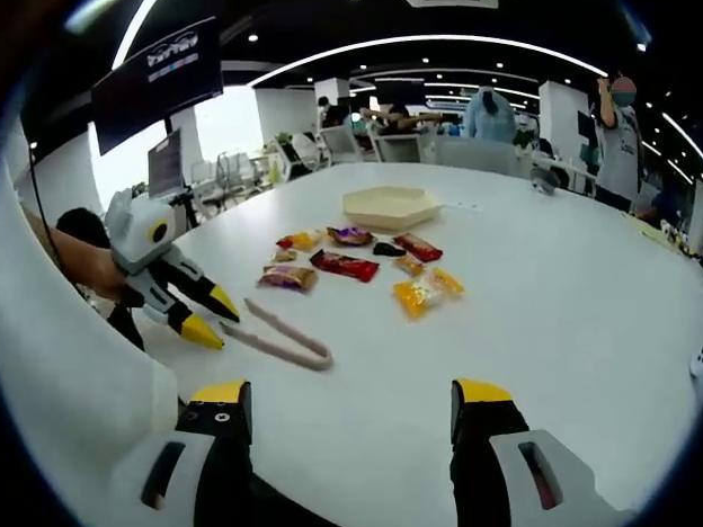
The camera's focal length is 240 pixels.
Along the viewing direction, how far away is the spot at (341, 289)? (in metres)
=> 0.292 m
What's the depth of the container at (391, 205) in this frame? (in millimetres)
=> 526 mm
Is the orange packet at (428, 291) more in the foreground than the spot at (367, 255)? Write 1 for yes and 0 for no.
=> 1
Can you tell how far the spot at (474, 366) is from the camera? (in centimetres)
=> 17.7 cm
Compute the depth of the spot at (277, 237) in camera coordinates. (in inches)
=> 17.9 in
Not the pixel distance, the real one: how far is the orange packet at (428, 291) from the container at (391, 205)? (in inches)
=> 12.6 in
